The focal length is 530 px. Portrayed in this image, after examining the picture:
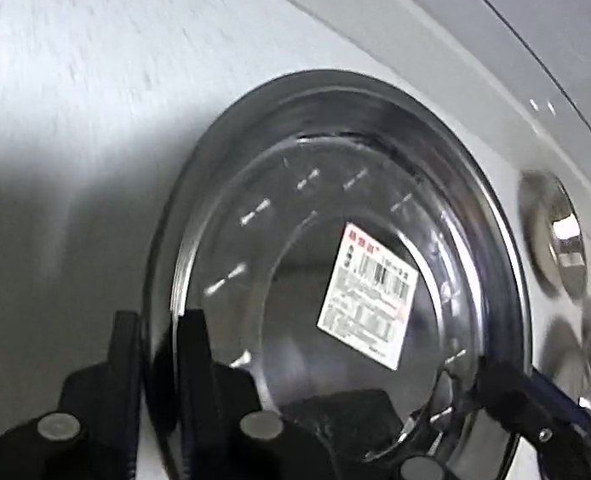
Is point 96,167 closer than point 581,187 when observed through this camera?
Yes

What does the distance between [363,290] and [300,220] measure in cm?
3.5

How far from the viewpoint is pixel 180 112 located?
0.741ft

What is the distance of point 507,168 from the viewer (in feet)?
1.578

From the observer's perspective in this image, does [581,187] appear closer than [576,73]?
No

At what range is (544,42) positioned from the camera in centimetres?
35.4

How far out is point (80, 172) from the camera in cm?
18.6

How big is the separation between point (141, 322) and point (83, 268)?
0.236 feet

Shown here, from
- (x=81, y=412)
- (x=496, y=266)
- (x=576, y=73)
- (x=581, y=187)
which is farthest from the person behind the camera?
(x=581, y=187)

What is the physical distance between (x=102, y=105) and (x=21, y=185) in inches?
2.03

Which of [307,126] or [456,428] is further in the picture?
[456,428]

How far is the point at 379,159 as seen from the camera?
0.198m

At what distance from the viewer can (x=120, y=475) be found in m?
0.072

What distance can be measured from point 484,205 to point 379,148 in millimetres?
56

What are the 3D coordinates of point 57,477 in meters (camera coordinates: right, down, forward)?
(-0.034, 0.038, 0.069)

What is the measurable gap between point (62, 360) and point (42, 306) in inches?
0.80

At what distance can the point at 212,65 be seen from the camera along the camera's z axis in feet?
0.813

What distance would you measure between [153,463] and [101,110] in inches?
5.64

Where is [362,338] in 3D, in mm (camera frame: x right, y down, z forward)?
(24, 34, 179)

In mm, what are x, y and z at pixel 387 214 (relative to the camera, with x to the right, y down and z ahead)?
(36, -9, 197)

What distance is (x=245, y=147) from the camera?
0.154m

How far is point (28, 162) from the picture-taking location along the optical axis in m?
0.171

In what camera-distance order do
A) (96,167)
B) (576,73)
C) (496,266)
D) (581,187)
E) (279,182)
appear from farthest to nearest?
(581,187)
(576,73)
(496,266)
(96,167)
(279,182)
